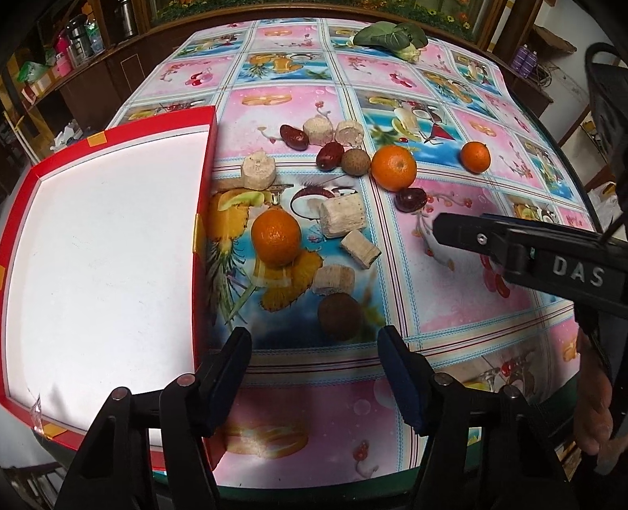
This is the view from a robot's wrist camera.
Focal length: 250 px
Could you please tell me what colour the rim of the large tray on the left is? Mostly red
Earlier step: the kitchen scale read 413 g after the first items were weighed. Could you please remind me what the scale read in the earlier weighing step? 413 g
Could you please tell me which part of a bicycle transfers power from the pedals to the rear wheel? The chain
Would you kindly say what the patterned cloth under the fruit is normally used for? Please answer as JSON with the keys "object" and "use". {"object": "tablecloth", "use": "covering and protecting a table"}
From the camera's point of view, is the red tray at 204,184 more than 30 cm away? no
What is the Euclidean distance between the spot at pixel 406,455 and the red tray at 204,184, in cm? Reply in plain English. The segment joining the spot at pixel 406,455 and the red tray at 204,184 has a length of 23 cm.
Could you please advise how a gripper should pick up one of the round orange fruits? Gently, around its middle, without squeezing hard
